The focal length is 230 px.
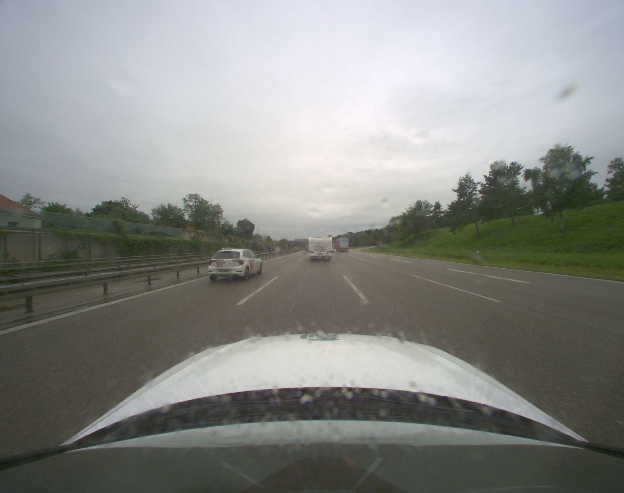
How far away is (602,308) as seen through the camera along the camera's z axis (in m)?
5.48

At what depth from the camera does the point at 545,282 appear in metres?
9.37

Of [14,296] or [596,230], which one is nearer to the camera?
[14,296]

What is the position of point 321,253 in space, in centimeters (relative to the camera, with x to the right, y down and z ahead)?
(55, 78, 2316)

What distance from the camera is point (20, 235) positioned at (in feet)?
72.7

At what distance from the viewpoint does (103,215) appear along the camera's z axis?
41867 millimetres

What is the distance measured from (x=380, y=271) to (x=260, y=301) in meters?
8.88

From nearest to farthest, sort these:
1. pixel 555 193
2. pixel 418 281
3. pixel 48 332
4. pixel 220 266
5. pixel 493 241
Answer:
pixel 48 332
pixel 220 266
pixel 418 281
pixel 555 193
pixel 493 241

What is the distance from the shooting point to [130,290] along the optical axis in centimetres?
846

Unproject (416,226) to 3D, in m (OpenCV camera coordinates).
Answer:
(24.73, -4.52, 57.94)

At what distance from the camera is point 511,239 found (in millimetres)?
30266

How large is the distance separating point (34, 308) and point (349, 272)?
39.6 feet

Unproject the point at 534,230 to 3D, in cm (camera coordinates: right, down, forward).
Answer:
(2756, -186, 2956)

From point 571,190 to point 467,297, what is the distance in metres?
28.3

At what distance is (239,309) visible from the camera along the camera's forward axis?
5.87 metres

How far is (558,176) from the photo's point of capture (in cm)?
2430

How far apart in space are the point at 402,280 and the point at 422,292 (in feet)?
8.85

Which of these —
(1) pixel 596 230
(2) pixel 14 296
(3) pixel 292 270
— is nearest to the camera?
(2) pixel 14 296

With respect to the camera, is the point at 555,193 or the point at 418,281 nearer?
the point at 418,281

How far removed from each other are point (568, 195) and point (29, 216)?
63.1 meters

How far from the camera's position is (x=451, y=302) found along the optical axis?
20.2 ft

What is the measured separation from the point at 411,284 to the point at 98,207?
2221 inches

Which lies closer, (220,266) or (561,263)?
(220,266)
